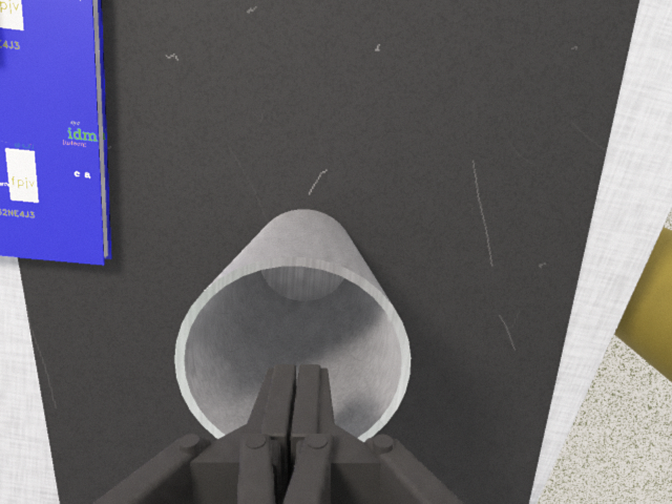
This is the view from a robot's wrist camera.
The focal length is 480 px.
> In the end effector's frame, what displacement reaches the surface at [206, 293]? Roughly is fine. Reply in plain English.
The fingertips need to go 29 mm left, 30 mm up and 12 mm forward.
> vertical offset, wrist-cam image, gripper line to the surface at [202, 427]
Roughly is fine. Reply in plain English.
Approximately 105 mm down.
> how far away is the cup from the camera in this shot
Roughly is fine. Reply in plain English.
It's 244 mm away.
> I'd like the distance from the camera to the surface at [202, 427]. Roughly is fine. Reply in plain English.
The surface at [202, 427] sits about 298 mm away.
